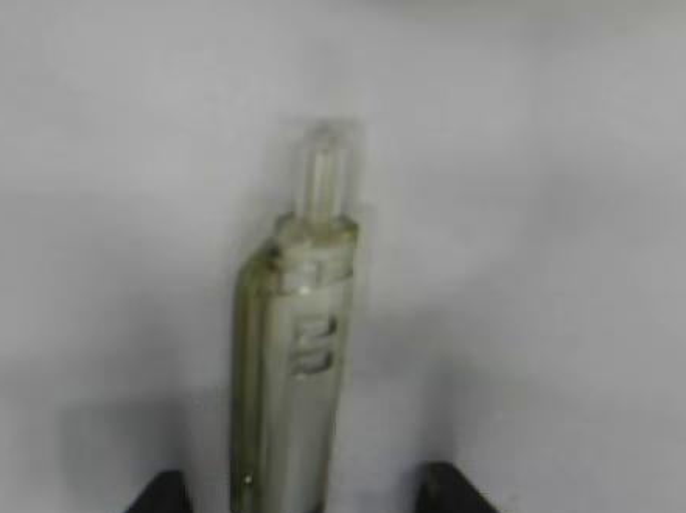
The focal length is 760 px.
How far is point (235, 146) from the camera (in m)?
0.10
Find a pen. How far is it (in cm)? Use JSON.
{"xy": [291, 454], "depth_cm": 10.6}
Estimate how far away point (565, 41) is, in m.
0.09
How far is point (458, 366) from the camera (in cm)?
10.7
